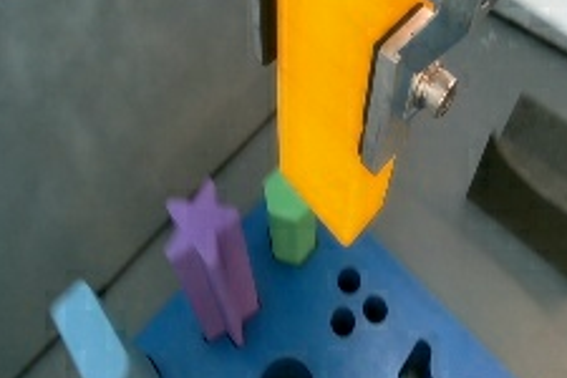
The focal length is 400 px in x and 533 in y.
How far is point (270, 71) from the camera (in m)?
0.459
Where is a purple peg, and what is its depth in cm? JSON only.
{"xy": [207, 250], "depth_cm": 21.9}
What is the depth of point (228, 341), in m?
0.297
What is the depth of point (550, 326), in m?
0.343
